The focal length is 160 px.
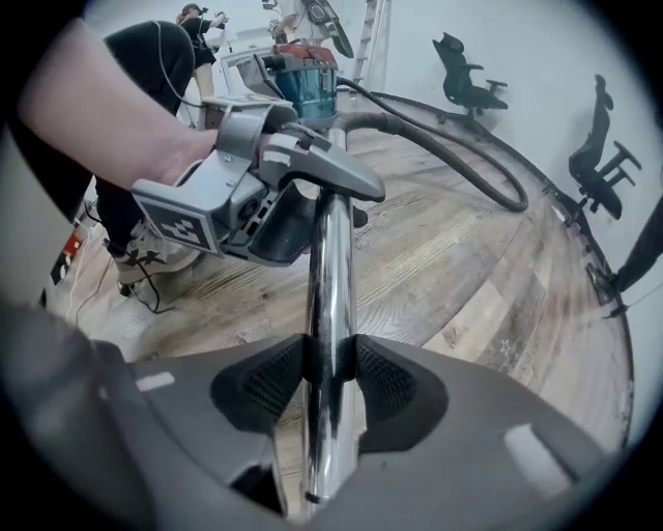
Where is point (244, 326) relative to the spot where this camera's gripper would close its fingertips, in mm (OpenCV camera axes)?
(-148, 68, 140)

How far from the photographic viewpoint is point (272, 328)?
0.805 ft

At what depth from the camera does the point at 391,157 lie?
0.551 meters

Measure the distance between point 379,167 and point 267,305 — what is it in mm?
556

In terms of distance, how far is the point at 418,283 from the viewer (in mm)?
286

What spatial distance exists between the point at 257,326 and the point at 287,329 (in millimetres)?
56

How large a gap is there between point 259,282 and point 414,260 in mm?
324

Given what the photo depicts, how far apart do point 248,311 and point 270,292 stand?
0.181 feet

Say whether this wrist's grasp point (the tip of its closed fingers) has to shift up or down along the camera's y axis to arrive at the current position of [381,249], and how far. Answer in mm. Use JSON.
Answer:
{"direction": "up", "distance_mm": 73}

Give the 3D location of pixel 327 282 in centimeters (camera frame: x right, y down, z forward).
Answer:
(-0.3, 1.6, 10.5)

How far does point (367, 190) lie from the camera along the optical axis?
0.125m

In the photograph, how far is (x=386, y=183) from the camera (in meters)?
0.450

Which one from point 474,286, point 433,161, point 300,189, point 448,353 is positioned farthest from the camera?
point 433,161

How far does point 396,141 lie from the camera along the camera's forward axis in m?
0.654

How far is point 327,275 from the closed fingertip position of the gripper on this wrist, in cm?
4.2

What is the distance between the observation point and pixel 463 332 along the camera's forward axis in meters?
0.229

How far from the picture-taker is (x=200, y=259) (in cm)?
31.8

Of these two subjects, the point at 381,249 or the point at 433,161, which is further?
the point at 433,161

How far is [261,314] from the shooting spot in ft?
0.846

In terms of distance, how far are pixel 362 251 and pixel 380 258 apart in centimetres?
4.2

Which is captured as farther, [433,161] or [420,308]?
[433,161]

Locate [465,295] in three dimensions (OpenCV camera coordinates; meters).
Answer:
(0.283, 0.077, 0.266)

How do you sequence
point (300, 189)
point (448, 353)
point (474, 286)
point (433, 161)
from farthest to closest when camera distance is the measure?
1. point (433, 161)
2. point (300, 189)
3. point (474, 286)
4. point (448, 353)

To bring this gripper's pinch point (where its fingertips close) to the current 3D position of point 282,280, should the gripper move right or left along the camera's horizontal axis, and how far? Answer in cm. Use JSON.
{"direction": "left", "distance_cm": 8.8}

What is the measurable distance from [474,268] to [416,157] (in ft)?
1.779

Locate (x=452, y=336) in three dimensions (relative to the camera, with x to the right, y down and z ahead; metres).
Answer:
(0.222, 0.143, 0.228)

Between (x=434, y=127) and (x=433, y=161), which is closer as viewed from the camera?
(x=433, y=161)
